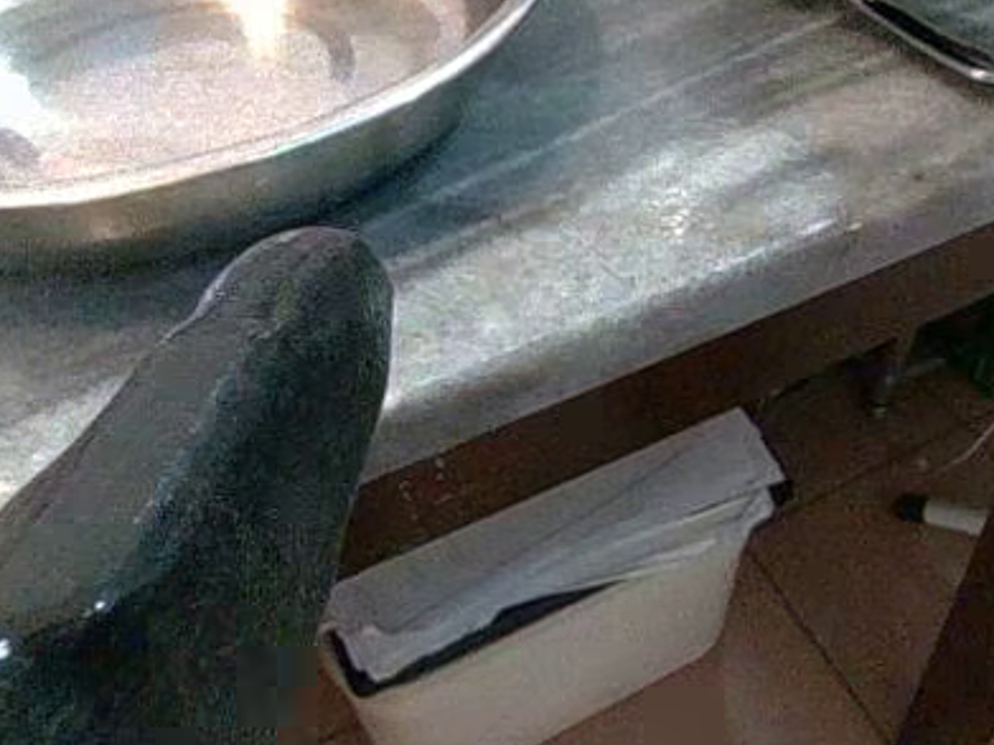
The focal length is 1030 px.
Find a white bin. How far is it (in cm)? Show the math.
Location: (570, 634)
Edges: (352, 708), (771, 499)
Span in the image = sqrt((771 - 352)^2 + (708 - 499)^2) = 468 px
Physical span ≈ 30.2 cm
Distance from the camera = focal length * physical span / span in the image = 1030 * 30.2 / 468 = 66.5 cm
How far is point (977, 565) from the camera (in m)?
0.62
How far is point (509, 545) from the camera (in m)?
0.66
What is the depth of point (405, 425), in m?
0.16
